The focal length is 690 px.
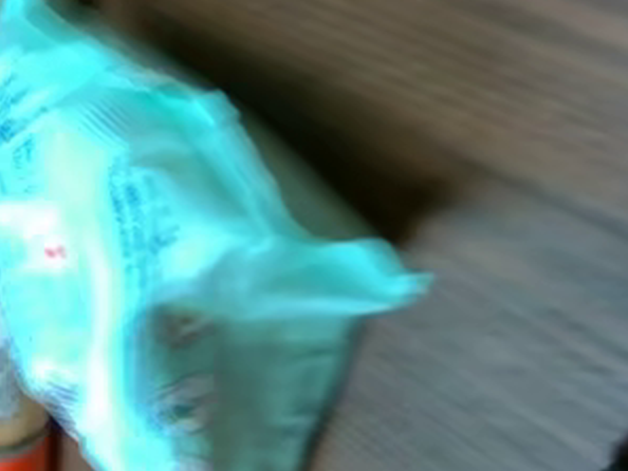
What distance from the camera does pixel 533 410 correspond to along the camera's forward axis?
0.331ft

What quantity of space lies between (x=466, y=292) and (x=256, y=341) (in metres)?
0.032

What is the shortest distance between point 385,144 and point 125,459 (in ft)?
0.226

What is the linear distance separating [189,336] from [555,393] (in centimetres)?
5.2

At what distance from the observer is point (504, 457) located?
0.107 m

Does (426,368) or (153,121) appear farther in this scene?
(426,368)

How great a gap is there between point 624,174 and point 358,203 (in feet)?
0.127

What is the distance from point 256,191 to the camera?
80 mm

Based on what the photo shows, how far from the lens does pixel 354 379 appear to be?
12.2 centimetres

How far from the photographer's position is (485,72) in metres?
0.087

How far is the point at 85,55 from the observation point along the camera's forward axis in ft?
0.303

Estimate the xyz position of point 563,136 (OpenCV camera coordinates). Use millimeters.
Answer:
(30, -12, 84)

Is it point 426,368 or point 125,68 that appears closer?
point 125,68

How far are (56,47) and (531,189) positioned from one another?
67 mm

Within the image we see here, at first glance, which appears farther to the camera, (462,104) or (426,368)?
(426,368)

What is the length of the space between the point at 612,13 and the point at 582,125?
0.013 meters

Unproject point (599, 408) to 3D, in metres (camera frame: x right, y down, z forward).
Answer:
(0.038, 0.023, 0.094)

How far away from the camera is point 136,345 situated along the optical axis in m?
0.096

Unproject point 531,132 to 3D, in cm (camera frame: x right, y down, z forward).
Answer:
(2.7, -1.3, 8.6)

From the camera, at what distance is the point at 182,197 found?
8.4 centimetres

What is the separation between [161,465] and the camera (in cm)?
11.1
